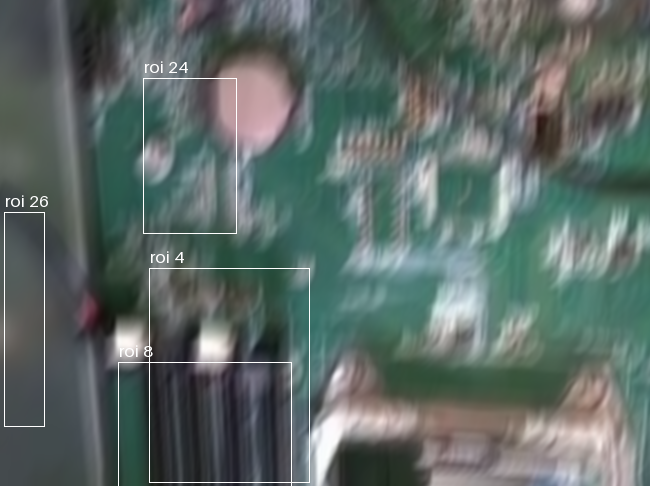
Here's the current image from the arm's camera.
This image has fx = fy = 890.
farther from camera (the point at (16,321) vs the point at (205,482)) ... The point at (205,482).
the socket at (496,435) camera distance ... 8 inches.
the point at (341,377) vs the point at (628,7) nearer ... The point at (628,7).
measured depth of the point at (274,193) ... 8 inches.
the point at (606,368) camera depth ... 8 inches.
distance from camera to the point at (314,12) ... 8 inches.
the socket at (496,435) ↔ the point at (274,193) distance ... 3 inches.
